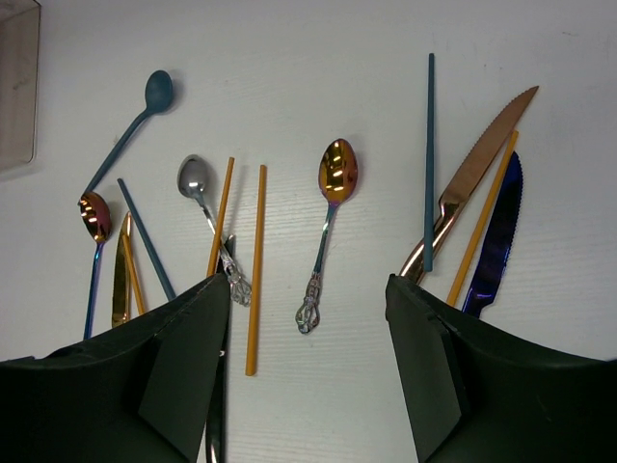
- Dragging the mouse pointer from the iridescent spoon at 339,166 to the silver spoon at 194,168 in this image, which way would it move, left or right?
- Left
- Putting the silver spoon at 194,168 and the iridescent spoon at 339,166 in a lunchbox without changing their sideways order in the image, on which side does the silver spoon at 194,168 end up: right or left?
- Left
